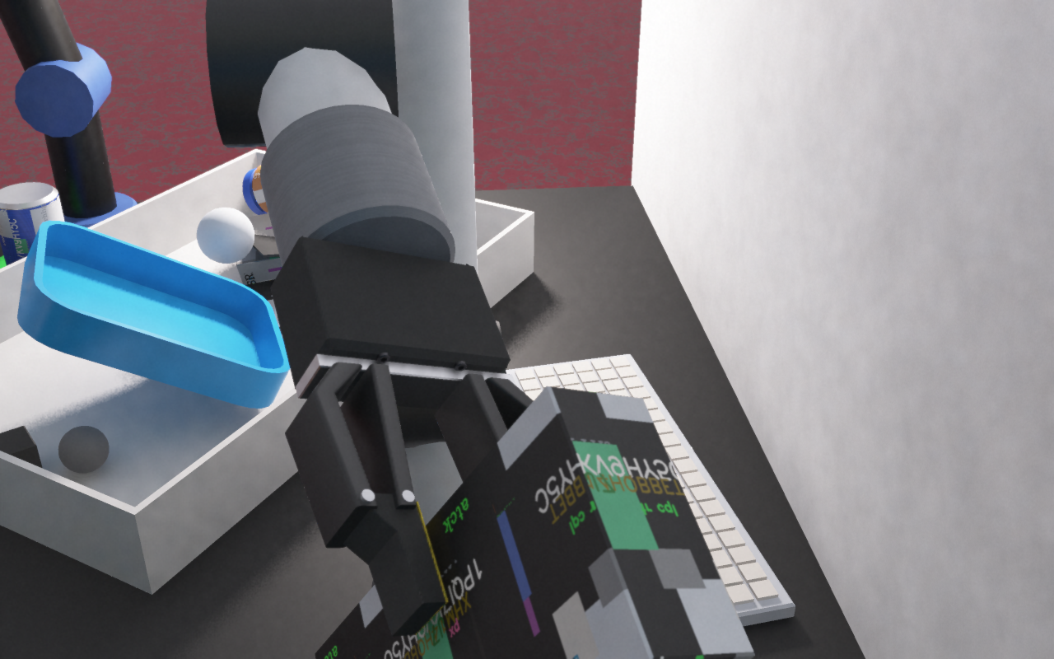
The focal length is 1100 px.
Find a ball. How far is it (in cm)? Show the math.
Location: (83, 449)
Edge pixels: (83, 426), (83, 473)
Apparent size = 473 - 426 = 47 px
Actual size ≈ 3.9 cm
Distance from the camera = focal length * actual size / apparent size = 1100 * 3.9 / 47 = 91.3 cm
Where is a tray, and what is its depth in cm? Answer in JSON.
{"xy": [152, 307], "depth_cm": 102.8}
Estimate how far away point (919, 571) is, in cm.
66.9
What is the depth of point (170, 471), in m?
0.930
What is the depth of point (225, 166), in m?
1.340
